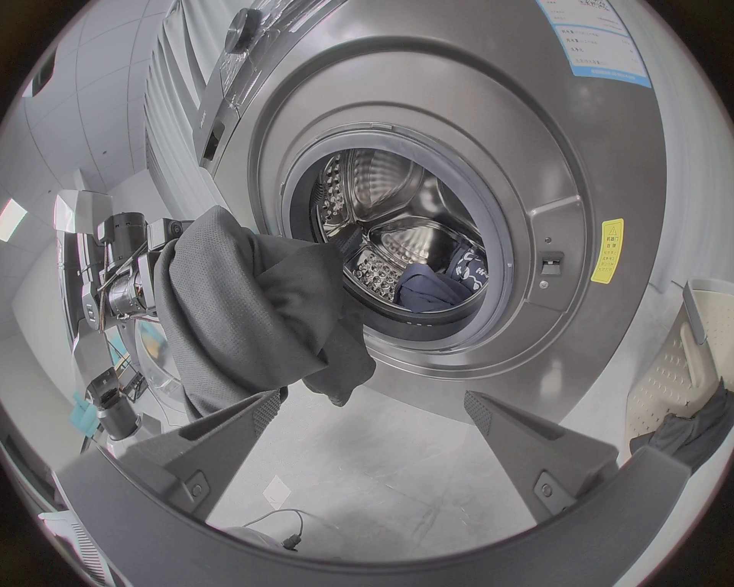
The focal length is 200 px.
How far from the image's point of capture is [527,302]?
6.49 inches

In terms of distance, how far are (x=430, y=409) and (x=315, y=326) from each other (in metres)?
0.489

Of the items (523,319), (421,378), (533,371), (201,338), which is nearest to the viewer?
(201,338)

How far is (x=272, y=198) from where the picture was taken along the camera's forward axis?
0.273 metres

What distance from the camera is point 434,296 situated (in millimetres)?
376

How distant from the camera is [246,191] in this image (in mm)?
281

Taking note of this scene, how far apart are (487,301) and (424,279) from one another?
224 millimetres

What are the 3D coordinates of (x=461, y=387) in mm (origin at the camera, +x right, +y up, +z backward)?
(172, -172, -320)

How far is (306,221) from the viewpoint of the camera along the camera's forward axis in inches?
12.52

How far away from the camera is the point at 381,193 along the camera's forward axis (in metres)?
0.489

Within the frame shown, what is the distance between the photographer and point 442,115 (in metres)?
0.109

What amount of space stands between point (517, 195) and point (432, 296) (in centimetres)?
27.1

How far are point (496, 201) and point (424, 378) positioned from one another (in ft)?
1.119

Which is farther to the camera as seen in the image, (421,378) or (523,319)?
(421,378)

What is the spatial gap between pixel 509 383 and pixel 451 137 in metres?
0.320

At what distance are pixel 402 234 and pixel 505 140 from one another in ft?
1.528

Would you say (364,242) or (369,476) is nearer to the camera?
(369,476)

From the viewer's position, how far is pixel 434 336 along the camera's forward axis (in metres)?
0.300

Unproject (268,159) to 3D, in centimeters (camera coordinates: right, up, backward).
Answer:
(-13.3, 18.1, -22.0)

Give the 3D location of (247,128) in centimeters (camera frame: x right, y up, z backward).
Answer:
(-15.6, 21.5, -18.6)

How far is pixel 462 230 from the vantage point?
43.0 cm

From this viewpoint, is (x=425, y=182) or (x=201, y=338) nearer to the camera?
(x=201, y=338)

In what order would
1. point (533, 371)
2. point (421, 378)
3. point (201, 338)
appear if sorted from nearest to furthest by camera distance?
point (201, 338)
point (533, 371)
point (421, 378)
